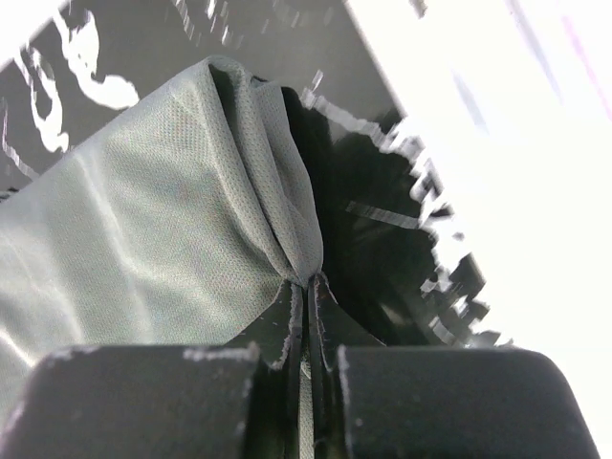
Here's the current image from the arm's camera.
Q: From the point at (454, 146), how far is the point at (184, 129)?
A. 8.0 inches B. 4.0 inches
A: B
Q: The point at (397, 254) and the point at (151, 269): distance?
A. 4.1 inches B. 8.5 inches
A: A
Q: Could you estimate how far the point at (184, 129) is from the camera?
A. 2.6 inches B. 5.3 inches
A: B
Q: The point at (491, 32) closer than 3 inches to the lens?
A. No B. Yes
A: A
Q: From this vantage point, how far off is the point at (454, 146)?
A. 20.0 inches B. 5.7 inches C. 10.7 inches
A: B
Q: The point at (265, 156) vs the point at (397, 254): is the first one farther from the camera?
A. No B. Yes
A: A
Q: I want to know how far the point at (265, 156) is from the point at (209, 320).
A. 1.8 inches B. 2.7 inches C. 1.2 inches
A: B
Q: what is distance of the point at (151, 269) to the camera
A. 6.2 inches B. 12.7 inches
A: A
